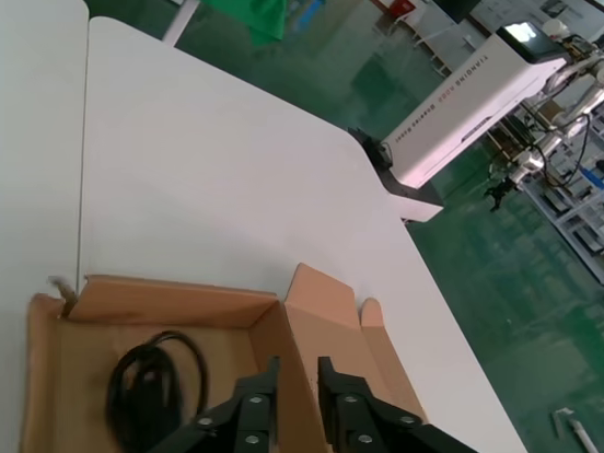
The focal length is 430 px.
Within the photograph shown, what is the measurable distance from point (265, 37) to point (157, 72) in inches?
47.36

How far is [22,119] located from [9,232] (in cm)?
13.5

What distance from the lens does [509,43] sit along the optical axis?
72.26 inches

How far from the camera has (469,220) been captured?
3503 millimetres

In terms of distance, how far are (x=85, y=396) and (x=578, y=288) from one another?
4439 mm

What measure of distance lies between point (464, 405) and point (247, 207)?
1.240 feet

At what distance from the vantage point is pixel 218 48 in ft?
8.699

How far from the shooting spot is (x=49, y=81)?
0.451 m

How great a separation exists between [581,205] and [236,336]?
4825mm

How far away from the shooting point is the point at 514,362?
247.6cm

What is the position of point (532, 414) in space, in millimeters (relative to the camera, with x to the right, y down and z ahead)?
(1174, 958, 2232)

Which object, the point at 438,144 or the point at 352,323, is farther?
the point at 438,144

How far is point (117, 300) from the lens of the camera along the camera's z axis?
1.012ft

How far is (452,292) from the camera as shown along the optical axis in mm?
2577

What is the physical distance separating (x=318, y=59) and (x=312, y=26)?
0.691 m

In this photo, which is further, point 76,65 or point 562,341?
point 562,341

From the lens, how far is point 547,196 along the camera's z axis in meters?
4.564

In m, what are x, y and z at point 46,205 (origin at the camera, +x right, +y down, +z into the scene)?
(-0.222, -0.018, 0.361)

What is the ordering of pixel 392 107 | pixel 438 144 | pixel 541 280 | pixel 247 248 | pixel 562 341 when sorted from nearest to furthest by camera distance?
pixel 247 248
pixel 438 144
pixel 562 341
pixel 541 280
pixel 392 107

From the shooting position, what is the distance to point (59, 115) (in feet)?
1.417

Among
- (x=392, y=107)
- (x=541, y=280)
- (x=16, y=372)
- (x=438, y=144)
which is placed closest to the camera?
(x=16, y=372)

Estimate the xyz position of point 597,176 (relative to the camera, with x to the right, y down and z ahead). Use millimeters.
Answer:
(2887, -487, 4239)

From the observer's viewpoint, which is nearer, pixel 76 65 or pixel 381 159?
pixel 76 65
